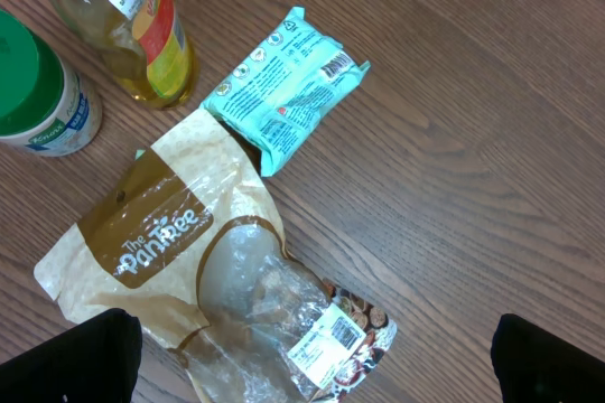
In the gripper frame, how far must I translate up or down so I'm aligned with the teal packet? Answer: Up: 36 mm
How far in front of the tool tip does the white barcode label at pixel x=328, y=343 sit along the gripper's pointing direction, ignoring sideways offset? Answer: 113 mm
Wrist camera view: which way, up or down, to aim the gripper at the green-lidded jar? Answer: Up
